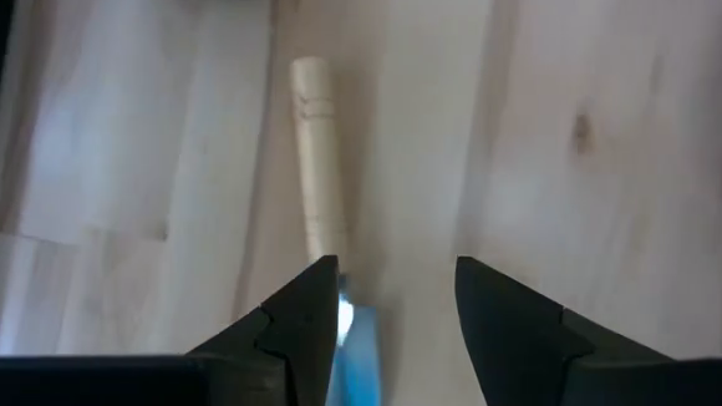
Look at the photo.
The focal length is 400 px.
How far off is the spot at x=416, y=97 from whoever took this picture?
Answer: 7.2 inches
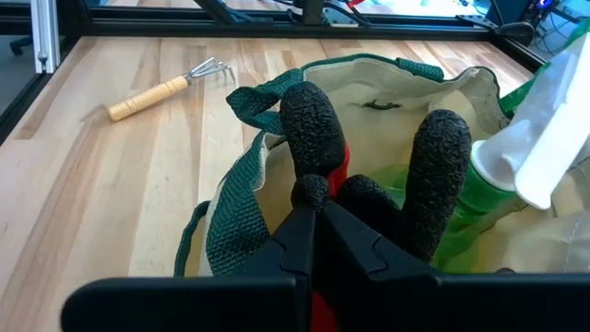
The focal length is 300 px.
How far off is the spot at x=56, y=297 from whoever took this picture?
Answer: 7.8 inches
